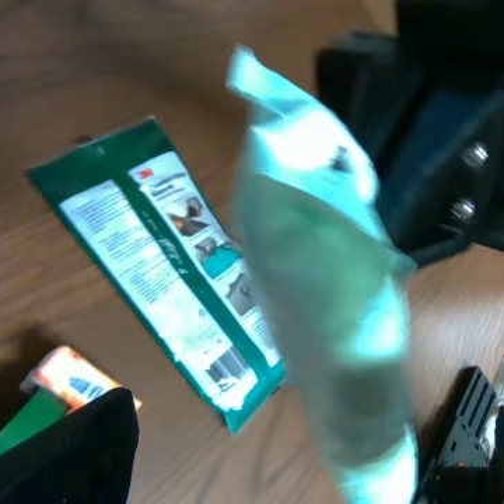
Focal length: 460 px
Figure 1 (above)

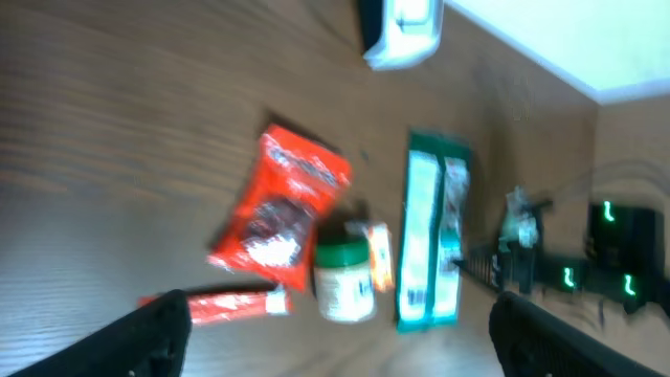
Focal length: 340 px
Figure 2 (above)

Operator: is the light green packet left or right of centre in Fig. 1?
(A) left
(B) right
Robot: A
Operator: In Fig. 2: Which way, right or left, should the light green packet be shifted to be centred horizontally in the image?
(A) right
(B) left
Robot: B
